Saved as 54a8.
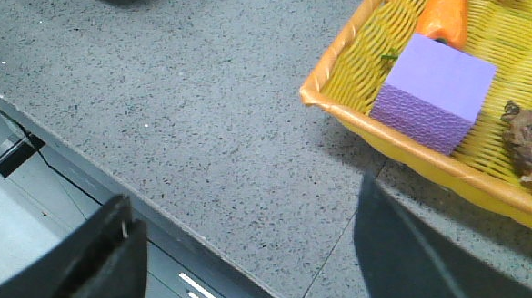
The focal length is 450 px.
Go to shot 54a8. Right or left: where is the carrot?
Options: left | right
right

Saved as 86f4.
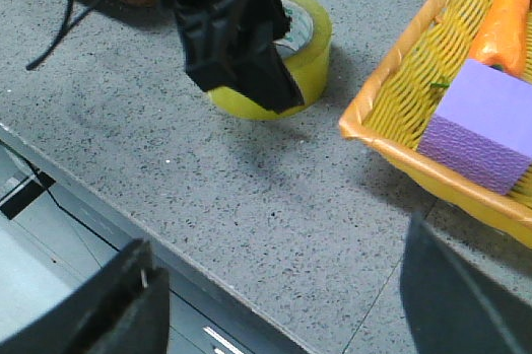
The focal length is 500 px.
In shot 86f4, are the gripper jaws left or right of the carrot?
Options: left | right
left

